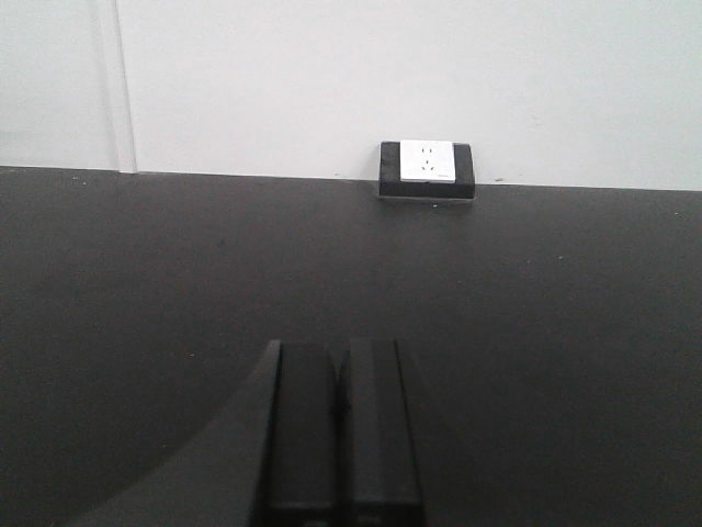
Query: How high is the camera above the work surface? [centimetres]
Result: The camera is at 25.0 cm.
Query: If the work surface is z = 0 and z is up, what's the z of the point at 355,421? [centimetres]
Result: Its height is 18.9 cm.
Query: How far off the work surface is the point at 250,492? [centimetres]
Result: Its height is 19.4 cm.
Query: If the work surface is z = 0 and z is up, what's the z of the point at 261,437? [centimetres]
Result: Its height is 19.1 cm.
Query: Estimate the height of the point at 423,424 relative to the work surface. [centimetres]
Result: It's 18.9 cm up.
